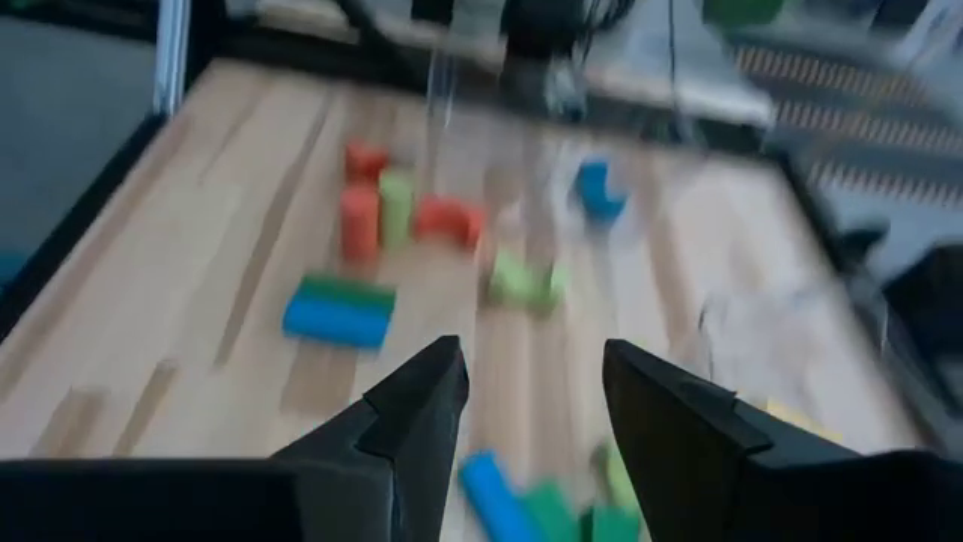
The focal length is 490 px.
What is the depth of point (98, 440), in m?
0.299
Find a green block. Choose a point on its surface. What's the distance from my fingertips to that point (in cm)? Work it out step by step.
Where the fingertips would meet: at (537, 356), depth ~ 10.9 cm
Green block: at (322, 286), depth ~ 38.4 cm
Forward = object depth - fingertip depth = 38.4 - 10.9 = 27.5 cm
Right of the fingertips ~ -14.4 cm
Down from the fingertips ~ -0.8 cm
Total distance = sqrt(forward**2 + right**2 + down**2) = sqrt(27.5**2 + (-14.4)**2 + (-0.8)**2) = 31.1 cm
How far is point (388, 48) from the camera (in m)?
0.542
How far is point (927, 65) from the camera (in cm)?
357.4
